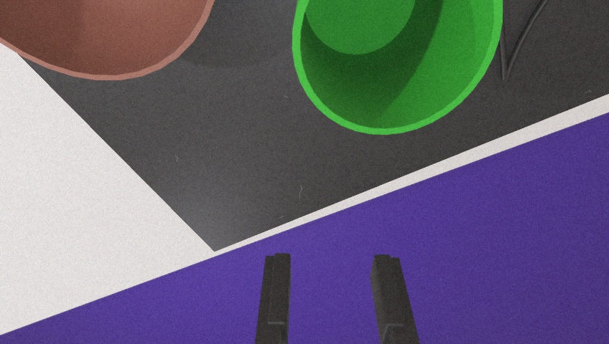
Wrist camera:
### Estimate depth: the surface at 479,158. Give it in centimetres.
29

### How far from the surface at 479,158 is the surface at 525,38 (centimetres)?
10

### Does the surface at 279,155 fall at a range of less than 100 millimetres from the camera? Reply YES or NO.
NO

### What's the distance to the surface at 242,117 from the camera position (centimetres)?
27

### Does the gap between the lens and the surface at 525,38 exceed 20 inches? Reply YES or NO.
NO

